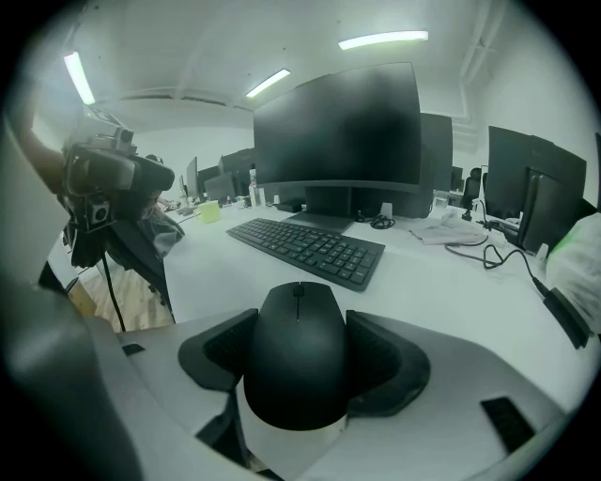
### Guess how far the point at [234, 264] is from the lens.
About 267 mm from the camera.

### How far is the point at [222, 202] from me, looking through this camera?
1142 mm or so.

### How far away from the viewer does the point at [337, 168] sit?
Its depth is about 337 mm.

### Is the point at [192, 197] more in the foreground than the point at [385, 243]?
No

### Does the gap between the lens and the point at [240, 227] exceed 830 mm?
No

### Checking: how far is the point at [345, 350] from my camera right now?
80 mm.

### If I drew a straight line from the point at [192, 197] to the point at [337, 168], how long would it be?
Around 1430 mm.

